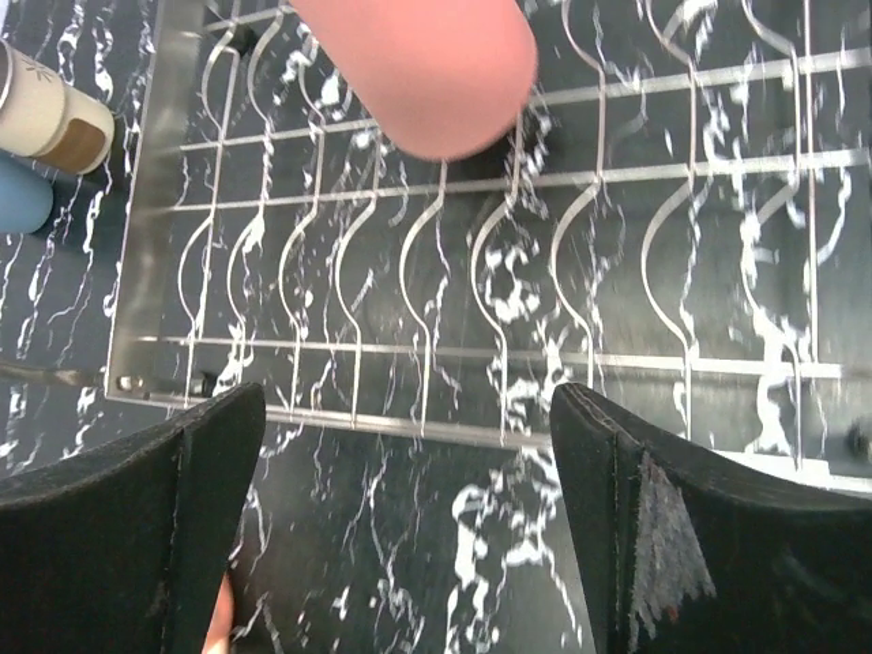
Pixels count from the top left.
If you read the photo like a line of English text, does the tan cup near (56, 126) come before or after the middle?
Before.

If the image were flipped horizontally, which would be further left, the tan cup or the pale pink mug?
The pale pink mug.

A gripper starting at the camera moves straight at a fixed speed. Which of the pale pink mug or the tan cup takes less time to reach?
The pale pink mug.

